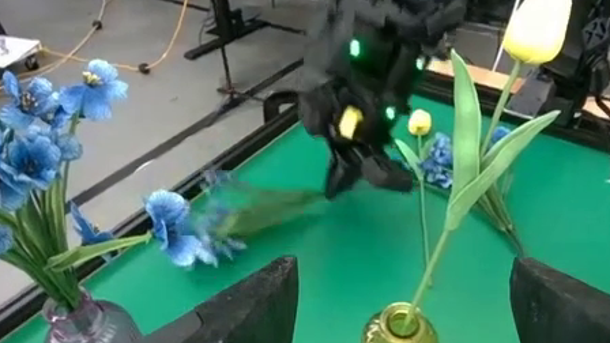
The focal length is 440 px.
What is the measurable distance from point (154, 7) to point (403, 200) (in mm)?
3540

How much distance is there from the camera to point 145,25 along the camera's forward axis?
333.8 centimetres

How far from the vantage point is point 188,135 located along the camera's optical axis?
2222 millimetres

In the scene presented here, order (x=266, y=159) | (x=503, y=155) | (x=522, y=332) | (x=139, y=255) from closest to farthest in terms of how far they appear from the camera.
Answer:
1. (x=522, y=332)
2. (x=503, y=155)
3. (x=139, y=255)
4. (x=266, y=159)

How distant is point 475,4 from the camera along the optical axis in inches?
16.59

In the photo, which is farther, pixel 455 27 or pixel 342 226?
pixel 342 226

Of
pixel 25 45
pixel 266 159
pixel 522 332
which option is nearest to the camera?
pixel 522 332

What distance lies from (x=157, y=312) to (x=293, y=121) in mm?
365

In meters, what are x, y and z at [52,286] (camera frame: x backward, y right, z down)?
(-0.288, -0.158, 0.073)

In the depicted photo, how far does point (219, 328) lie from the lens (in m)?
0.070

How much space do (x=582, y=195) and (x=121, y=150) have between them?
2.010 metres

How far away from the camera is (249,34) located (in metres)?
3.123

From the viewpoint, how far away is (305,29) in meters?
3.124

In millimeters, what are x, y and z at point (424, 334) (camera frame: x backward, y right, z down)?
(-317, 90, 123)

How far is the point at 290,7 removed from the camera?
3.423 meters

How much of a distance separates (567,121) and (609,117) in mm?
79

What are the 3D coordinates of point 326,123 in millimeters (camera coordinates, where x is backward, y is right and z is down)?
(-442, 22, -47)

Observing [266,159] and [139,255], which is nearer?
[139,255]

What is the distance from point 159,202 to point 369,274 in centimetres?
31.1

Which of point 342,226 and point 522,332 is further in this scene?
point 342,226

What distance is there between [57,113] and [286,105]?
49.3 cm

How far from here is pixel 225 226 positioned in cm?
52.9

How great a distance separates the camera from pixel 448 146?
58.6 centimetres
